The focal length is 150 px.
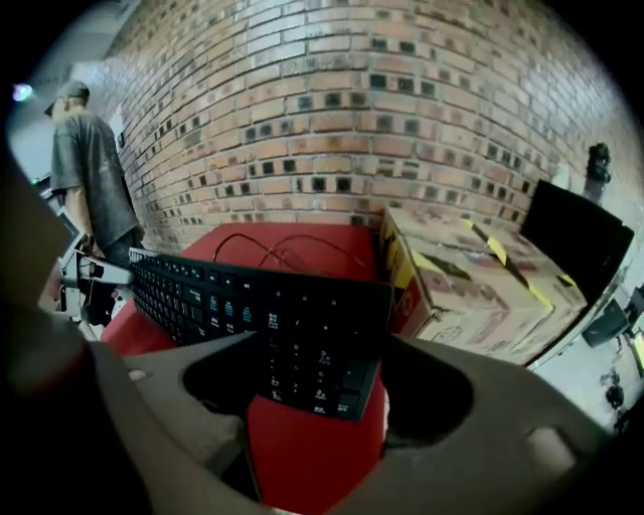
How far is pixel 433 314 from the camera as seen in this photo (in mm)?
146

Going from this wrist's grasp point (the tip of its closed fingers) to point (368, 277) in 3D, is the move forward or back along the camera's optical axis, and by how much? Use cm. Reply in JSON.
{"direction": "forward", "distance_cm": 19.6}

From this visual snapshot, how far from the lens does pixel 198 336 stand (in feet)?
0.35

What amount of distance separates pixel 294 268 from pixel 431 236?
1.025ft

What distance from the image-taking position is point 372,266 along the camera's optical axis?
330mm

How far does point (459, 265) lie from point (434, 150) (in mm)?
339

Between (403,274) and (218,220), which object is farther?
(218,220)

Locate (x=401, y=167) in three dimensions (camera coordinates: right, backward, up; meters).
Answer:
(0.226, -0.370, 0.266)

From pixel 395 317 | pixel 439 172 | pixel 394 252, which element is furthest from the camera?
pixel 439 172

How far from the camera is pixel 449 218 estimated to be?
39.1cm

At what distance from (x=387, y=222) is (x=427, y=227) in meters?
0.10

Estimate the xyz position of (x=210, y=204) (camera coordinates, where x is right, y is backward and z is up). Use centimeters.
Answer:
(-49.5, -56.0, 24.4)

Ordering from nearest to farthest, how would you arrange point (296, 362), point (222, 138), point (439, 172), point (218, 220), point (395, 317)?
1. point (296, 362)
2. point (395, 317)
3. point (439, 172)
4. point (222, 138)
5. point (218, 220)

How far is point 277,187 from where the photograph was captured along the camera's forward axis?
47.7 cm

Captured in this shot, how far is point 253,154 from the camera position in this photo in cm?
41.7

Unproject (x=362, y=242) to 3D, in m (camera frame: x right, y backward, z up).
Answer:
(0.108, -0.409, 0.047)

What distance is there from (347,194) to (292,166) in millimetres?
196

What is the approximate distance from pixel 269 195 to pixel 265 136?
0.20 metres

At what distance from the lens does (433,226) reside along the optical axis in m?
0.34

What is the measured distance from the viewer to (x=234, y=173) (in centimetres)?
46.6

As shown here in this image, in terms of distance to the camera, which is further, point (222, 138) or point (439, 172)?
point (222, 138)

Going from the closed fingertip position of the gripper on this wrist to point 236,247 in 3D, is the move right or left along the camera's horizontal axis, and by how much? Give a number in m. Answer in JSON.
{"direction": "left", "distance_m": 0.247}

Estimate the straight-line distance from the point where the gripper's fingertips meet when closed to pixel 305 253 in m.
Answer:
0.28

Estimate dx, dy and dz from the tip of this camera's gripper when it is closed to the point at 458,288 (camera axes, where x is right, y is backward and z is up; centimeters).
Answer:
(19.8, -6.6, 1.3)

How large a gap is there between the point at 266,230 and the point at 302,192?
17.7 centimetres

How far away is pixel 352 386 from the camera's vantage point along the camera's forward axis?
0.279 ft
